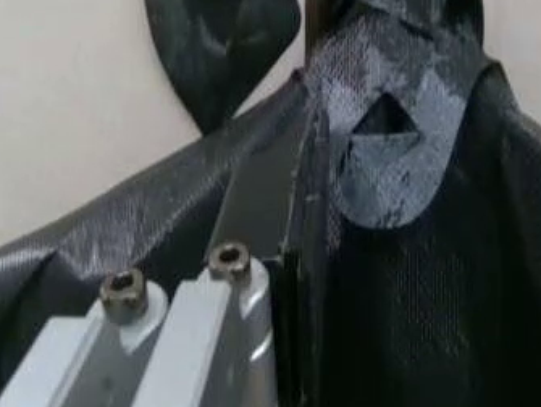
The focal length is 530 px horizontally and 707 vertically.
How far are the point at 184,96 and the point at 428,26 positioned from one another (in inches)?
3.83

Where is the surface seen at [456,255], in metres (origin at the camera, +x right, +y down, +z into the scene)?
(0.047, 0.010, 0.129)

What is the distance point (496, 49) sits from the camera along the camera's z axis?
0.17 m

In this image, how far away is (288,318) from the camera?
9.1 cm

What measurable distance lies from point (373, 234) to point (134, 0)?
123 millimetres

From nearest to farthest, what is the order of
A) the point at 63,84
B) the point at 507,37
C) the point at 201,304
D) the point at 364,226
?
the point at 201,304 → the point at 364,226 → the point at 507,37 → the point at 63,84

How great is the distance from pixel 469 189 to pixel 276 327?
0.06m

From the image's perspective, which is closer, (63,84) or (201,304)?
(201,304)

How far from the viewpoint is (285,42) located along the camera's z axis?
0.19m

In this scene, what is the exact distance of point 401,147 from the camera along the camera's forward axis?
0.426ft

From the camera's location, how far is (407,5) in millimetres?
136

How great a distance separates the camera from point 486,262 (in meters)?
0.13

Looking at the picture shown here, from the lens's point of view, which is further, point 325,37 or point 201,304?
point 325,37

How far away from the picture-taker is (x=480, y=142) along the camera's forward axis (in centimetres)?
12.6

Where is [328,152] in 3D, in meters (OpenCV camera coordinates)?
(0.015, -0.010, 0.133)

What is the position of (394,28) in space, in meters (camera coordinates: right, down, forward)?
(0.033, -0.035, 0.135)

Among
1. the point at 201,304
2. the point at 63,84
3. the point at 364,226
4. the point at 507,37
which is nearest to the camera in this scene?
the point at 201,304

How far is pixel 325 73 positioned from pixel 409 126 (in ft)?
0.09

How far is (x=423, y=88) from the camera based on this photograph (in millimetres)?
130

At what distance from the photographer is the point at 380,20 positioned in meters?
0.14

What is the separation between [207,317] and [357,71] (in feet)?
0.25

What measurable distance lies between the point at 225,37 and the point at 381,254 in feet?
0.30
